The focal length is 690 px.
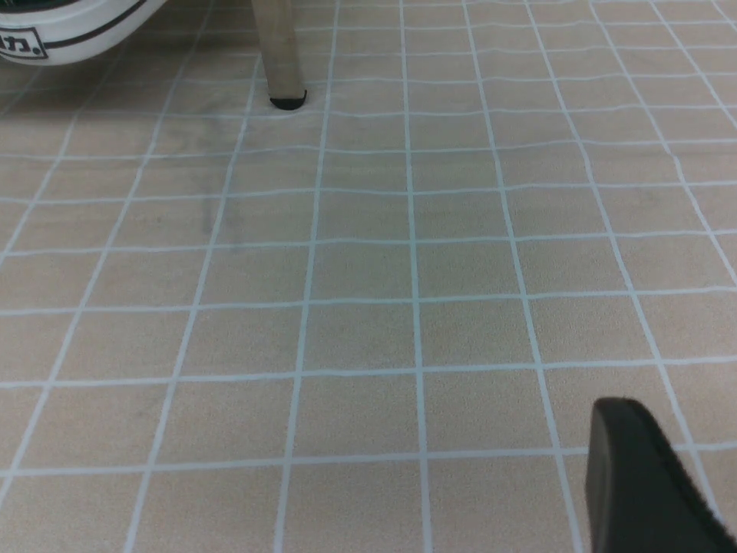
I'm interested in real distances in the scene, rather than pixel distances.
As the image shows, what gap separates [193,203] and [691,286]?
9.58 inches

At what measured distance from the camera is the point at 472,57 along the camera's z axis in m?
0.468

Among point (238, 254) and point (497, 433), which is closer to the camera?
point (497, 433)

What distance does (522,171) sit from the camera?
0.369m

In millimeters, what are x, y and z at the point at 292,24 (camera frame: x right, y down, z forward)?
(-44, -145, 410)

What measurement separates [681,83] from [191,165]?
0.967 feet

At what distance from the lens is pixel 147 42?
1.673ft

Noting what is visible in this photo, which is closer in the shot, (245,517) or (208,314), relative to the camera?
(245,517)

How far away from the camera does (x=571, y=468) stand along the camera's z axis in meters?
0.237

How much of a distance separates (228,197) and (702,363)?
24.0 centimetres

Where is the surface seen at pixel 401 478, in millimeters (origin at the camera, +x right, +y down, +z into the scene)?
(12, 71, 242)

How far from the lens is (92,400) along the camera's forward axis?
0.275 meters

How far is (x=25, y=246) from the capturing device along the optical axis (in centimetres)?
34.3

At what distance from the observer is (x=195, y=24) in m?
0.529

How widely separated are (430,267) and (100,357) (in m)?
0.144

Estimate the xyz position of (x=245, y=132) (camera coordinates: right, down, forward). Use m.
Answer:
(-0.071, -0.084, 0.414)

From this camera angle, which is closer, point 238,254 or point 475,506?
point 475,506

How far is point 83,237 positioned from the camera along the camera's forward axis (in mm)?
347

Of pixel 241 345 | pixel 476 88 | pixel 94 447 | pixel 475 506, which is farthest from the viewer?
pixel 476 88

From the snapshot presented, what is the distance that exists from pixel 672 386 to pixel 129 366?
21.3cm

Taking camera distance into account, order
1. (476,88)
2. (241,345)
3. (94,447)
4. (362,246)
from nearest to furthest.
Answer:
1. (94,447)
2. (241,345)
3. (362,246)
4. (476,88)

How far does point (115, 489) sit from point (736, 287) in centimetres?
25.9

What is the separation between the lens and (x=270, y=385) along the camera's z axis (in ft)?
0.908
